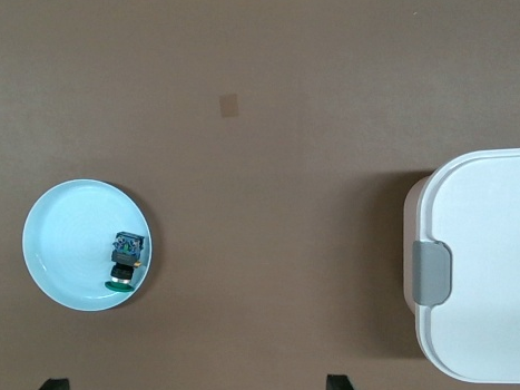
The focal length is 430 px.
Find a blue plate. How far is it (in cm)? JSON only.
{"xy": [72, 224], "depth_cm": 61.4}
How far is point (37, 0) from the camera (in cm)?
58.9
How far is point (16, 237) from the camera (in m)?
0.626
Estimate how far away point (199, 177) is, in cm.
59.4
